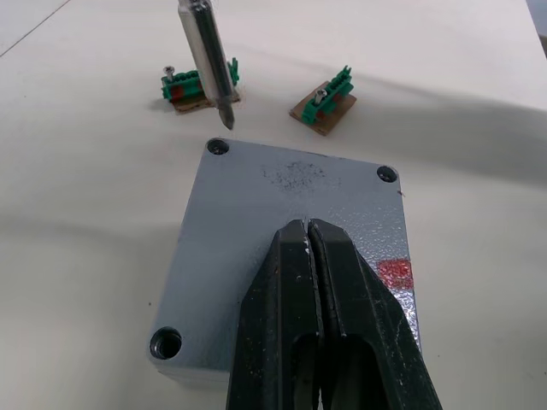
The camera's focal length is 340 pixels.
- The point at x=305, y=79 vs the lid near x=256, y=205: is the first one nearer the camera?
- No
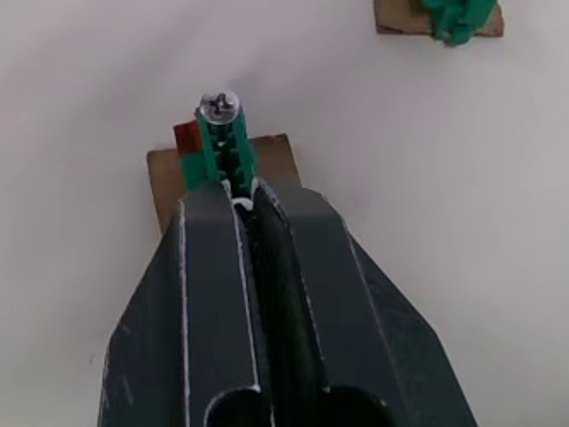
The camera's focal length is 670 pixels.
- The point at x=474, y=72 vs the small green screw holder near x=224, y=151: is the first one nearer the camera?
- No
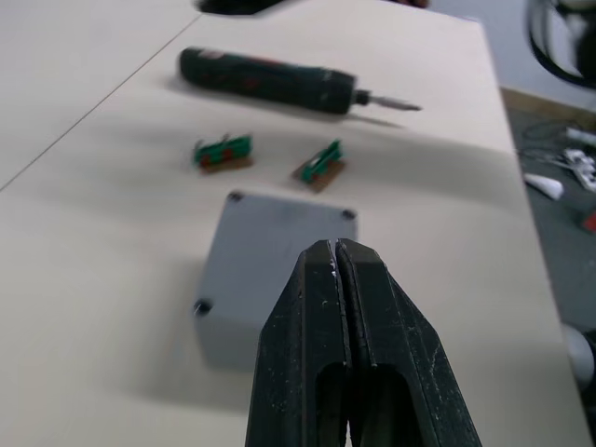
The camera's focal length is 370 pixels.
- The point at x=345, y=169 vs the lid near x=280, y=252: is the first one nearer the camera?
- No
